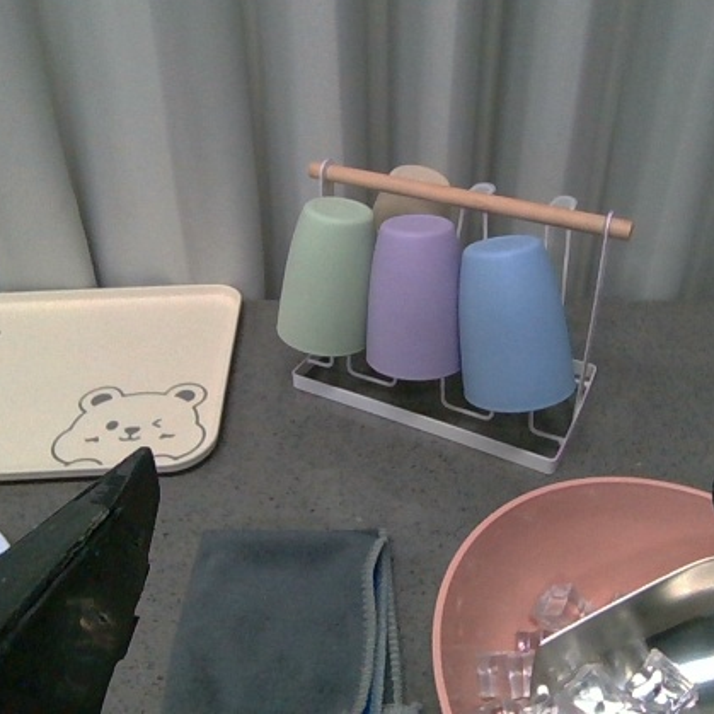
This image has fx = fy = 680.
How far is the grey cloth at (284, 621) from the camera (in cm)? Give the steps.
Actual size ≈ 12.3 cm
Opposite edges: (181, 621), (394, 621)
Size in pixels = 394 - 181 = 213 px
Distance from the camera = focal length · actual size / size in pixels = 680 · 12.3 / 213 = 39.3 cm
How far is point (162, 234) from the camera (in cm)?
70.0
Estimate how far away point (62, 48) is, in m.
0.616
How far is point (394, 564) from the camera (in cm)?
43.1
